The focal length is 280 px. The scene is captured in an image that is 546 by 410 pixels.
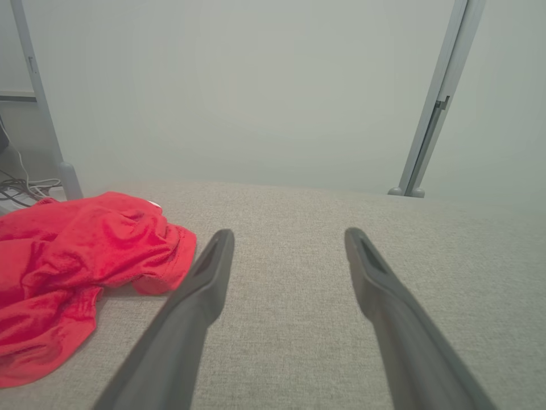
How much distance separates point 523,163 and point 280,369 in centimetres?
95.3

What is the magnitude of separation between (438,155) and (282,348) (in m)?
0.774

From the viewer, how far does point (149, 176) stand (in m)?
0.825

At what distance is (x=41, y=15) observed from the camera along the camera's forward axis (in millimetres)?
646

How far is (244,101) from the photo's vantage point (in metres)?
0.719

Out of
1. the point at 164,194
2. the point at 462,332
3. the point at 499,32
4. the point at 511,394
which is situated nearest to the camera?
the point at 511,394

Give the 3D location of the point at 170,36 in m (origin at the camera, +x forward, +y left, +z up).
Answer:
(0.660, 0.233, 0.386)

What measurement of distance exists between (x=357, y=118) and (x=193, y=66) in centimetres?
42.5

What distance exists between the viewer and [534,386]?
0.556ft

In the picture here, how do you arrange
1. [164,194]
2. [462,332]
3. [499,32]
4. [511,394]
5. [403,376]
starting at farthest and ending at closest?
[499,32] → [164,194] → [462,332] → [511,394] → [403,376]

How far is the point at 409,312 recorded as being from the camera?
6.6cm

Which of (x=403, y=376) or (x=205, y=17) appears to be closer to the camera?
(x=403, y=376)

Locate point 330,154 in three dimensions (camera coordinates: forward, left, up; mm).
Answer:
(769, -160, 141)

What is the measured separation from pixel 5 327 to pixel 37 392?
48mm

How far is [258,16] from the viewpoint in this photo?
0.634m

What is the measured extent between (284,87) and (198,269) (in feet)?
2.261

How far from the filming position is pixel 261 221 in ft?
1.137

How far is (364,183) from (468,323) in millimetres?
623

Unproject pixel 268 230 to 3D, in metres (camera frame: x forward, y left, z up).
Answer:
(0.327, 0.006, -0.030)

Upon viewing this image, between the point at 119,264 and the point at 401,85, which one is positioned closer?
the point at 119,264

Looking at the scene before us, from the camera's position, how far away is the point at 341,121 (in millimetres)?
728

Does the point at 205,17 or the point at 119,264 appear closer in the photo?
the point at 119,264

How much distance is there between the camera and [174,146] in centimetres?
78.2
